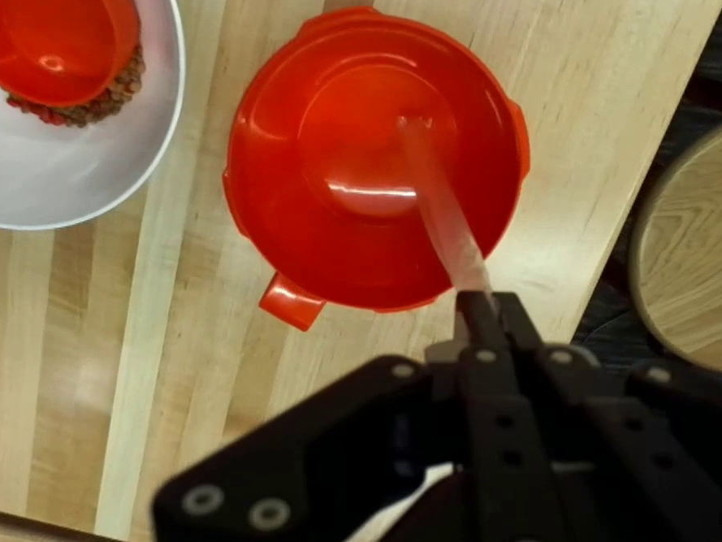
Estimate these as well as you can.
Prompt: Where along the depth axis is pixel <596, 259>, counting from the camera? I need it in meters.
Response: 0.373 m

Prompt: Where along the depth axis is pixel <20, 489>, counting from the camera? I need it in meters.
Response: 0.460 m

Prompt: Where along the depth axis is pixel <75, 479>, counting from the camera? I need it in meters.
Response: 0.454 m

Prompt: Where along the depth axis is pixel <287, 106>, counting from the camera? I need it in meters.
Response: 0.311 m

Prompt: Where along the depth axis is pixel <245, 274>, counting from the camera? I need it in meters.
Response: 0.389 m

